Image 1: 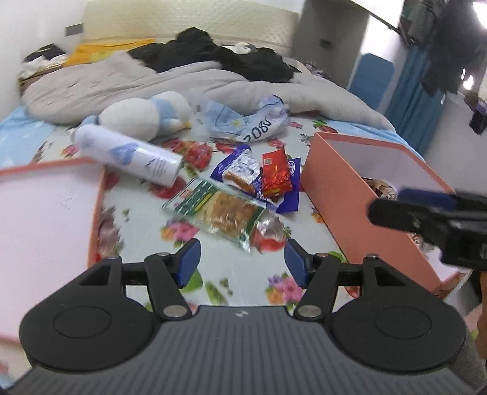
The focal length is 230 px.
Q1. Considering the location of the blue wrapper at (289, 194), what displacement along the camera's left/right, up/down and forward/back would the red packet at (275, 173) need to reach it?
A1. right by 0.022 m; down by 0.038 m; back by 0.015 m

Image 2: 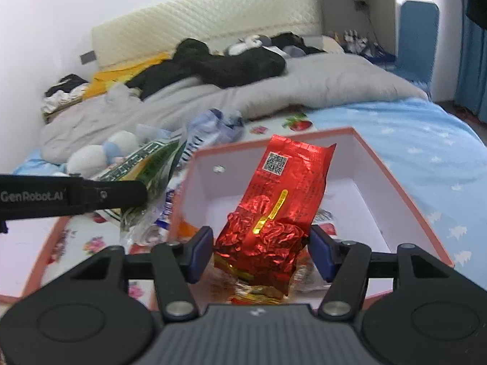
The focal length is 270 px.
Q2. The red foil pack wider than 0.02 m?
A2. yes

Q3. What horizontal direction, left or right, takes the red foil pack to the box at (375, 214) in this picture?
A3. right

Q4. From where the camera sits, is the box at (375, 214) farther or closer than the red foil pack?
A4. farther

